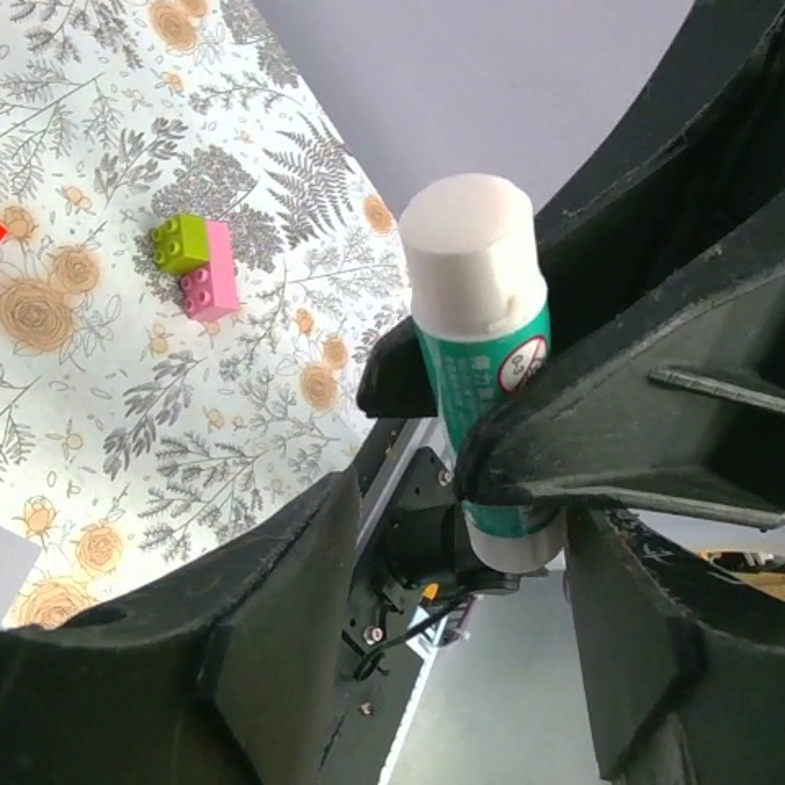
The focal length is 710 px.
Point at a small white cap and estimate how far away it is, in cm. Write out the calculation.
Pixel: (470, 216)
Edge pixels: (459, 176), (485, 339)
Span in pixels = sqrt((485 - 459)**2 + (339 - 176)**2) = 165 px
Actual span ~ 2.2 cm
Depth = focal length * actual span / span in pixels = 710 * 2.2 / 165 = 9.5 cm
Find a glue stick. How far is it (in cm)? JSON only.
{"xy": [479, 309], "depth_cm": 9.2}
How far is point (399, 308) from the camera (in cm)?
69.8
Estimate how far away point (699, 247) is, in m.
0.148
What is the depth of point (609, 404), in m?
0.109
